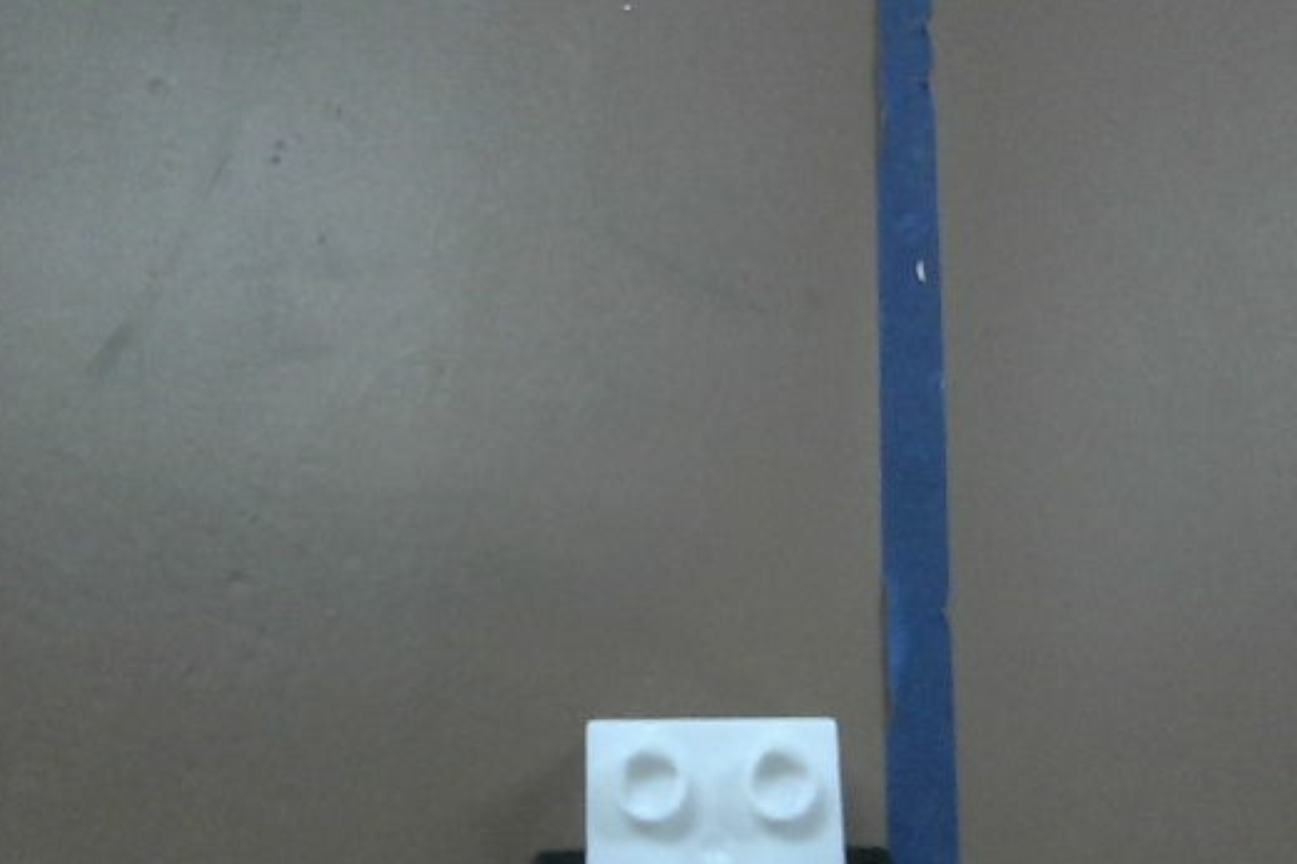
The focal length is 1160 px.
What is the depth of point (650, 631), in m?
0.168
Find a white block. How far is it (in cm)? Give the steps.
Pixel: (715, 850)
Edges: (586, 855), (842, 852)
Size in pixels = √((842 - 586)² + (855 - 852)²) = 256 px
True size ≈ 3.2 cm
Depth = focal length · true size / size in pixels = 1160 · 3.2 / 256 = 14.5 cm
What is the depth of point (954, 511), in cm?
17.3
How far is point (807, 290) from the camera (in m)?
0.183
